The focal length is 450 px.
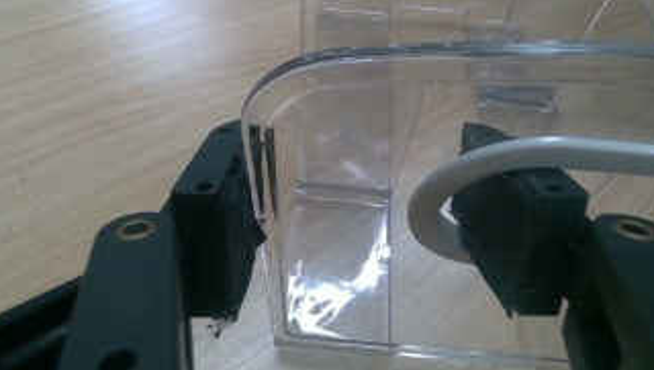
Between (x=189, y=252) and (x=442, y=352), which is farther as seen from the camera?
(x=442, y=352)

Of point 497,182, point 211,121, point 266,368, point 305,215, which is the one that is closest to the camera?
point 497,182

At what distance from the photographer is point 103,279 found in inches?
2.55

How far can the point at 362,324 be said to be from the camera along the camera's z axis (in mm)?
188

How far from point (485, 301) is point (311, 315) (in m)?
0.076

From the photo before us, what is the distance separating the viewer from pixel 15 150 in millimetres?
235

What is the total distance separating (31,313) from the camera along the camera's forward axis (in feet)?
0.227

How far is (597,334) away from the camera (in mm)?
72

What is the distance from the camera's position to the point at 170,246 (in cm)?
7.2

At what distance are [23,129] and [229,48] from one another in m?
0.129

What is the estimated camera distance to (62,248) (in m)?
0.203

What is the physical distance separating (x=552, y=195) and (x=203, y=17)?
0.963 feet

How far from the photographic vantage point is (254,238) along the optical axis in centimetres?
9.7

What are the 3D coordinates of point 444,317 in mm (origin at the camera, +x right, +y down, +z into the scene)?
(50, 56, 190)

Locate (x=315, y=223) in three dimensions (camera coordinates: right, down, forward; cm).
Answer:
(-0.5, 1.8, 21.2)

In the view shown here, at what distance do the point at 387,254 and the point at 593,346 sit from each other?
0.136m
